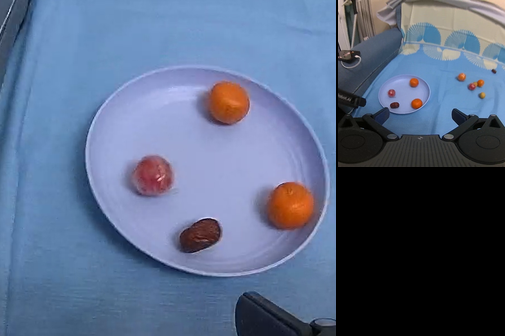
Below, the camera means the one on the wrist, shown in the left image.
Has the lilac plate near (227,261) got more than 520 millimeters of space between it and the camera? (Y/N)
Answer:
N
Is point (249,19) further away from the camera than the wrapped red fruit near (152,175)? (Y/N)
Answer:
Y
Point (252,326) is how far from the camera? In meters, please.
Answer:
Depth: 0.124 meters.
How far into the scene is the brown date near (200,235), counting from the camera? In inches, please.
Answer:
It's roughly 11.6 inches from the lens.
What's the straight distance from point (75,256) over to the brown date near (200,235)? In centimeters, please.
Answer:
~9.1 centimeters
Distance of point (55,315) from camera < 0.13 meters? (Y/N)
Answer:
N
